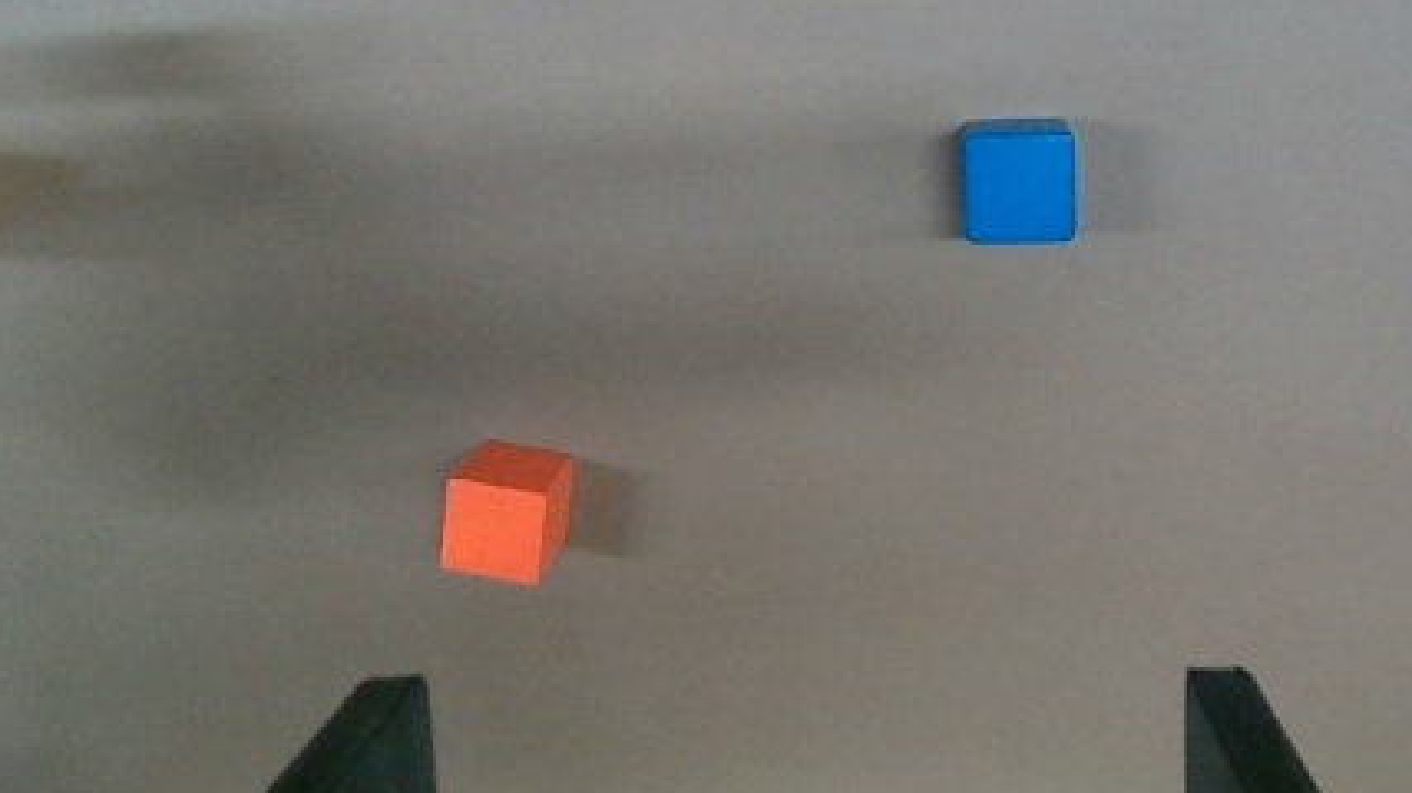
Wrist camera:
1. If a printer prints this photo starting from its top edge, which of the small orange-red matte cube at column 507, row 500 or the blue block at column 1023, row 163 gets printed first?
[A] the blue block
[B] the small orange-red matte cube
A
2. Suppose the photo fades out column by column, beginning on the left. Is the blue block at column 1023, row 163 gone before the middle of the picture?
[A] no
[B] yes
A
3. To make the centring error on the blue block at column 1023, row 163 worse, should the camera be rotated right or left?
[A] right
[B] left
B
